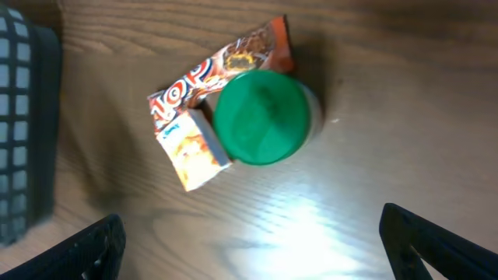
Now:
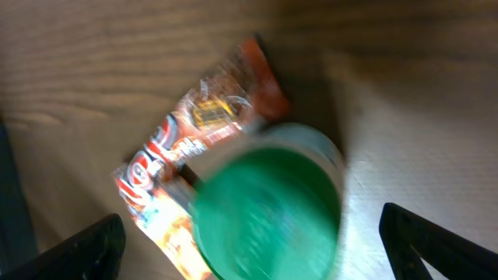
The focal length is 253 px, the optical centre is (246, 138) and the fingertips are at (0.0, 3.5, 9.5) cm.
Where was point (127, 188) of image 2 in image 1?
[160, 106]
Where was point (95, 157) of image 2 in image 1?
[134, 84]
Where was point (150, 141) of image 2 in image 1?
[190, 73]
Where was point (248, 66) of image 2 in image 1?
[273, 36]
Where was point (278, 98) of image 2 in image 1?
[288, 60]
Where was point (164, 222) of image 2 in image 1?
[181, 136]
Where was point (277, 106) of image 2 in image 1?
[285, 65]
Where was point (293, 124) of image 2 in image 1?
[295, 79]
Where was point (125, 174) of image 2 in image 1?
[162, 95]
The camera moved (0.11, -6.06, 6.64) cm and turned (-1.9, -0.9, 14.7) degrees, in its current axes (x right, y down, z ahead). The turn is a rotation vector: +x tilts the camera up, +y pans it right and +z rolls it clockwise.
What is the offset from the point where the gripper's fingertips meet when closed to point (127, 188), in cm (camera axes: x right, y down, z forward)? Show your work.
In image 1: (160, 106)
Lens distortion: small
With the camera's turn undone = (160, 106) rotated by (1.9, 0.9, -14.7) degrees = (158, 120)
Disparity in y = 120 - 188 = -68 px
Pixels from centre = 120 - 138 = -18 px
Depth = (focal length × move down - pixels from centre × move ahead) / disparity = (253 × (-6.06) - (-18) × 6.64) / (-68) = (-1533.18 - (-119.52)) / (-68) = -1413.66 / (-68) = 20.8 cm
Right of the camera = (x - centre x) × depth / focal length = (127 - 246) × 20.8 / 253 = -9.8 cm
Down from the camera = (y - centre y) × depth / focal length = (188 - 138) × 20.8 / 253 = 4.1 cm
Offset = (right, down, depth) - fingertips = (-9.8, 4.1, 20.8) - (0.0, 3.5, 9.5) = (-9.8, 0.6, 11.3) cm
Is that point where the fingertips would close? no
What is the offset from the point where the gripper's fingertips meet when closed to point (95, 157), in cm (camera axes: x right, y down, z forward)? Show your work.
In image 1: (134, 84)
Lens distortion: small
With the camera's turn undone = (134, 84) rotated by (1.9, 0.9, -14.7) degrees = (127, 105)
Disparity in y = 105 - 157 = -52 px
Pixels from centre = 105 - 138 = -33 px
Depth = (focal length × move down - pixels from centre × move ahead) / disparity = (253 × (-6.06) - (-33) × 6.64) / (-52) = (-1533.18 - (-219.12)) / (-52) = -1314.06 / (-52) = 25.3 cm
Right of the camera ≈ -15.3 cm
Down from the camera ≈ 1.9 cm
Offset = (right, down, depth) - fingertips = (-15.3, 1.9, 25.3) - (0.0, 3.5, 9.5) = (-15.3, -1.6, 15.8) cm
Is that point where the fingertips would close? no
